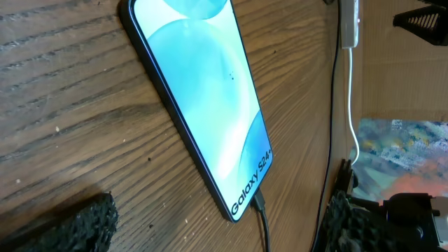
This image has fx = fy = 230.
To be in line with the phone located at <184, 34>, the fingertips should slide 0.019 m left.
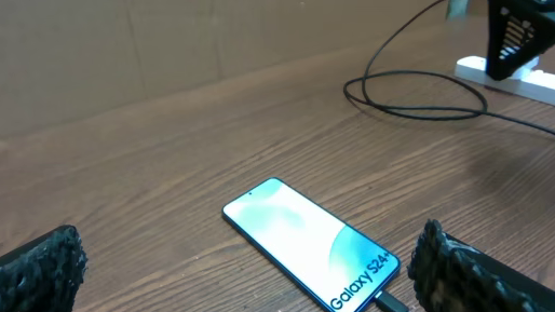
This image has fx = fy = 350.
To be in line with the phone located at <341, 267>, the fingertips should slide 0.070 m right.
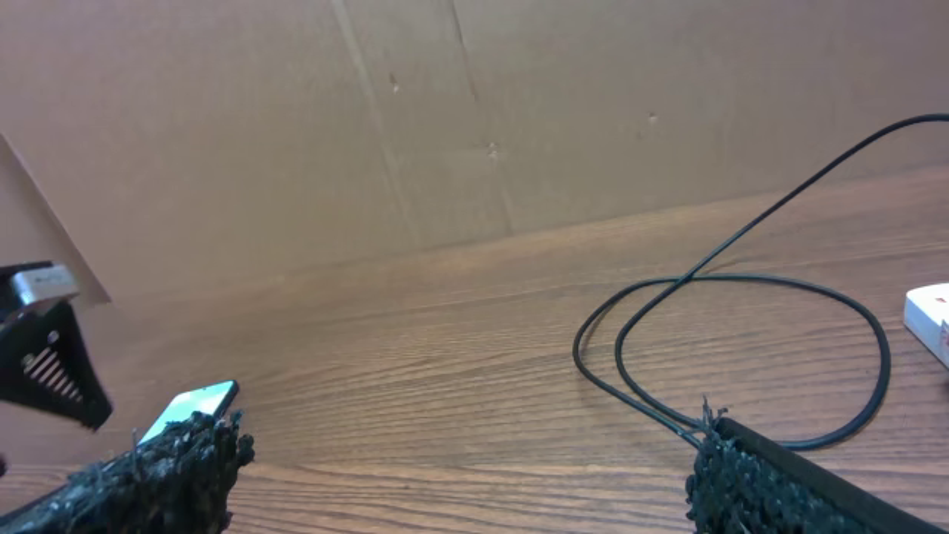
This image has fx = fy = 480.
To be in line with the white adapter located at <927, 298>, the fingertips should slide 0.284 m right.
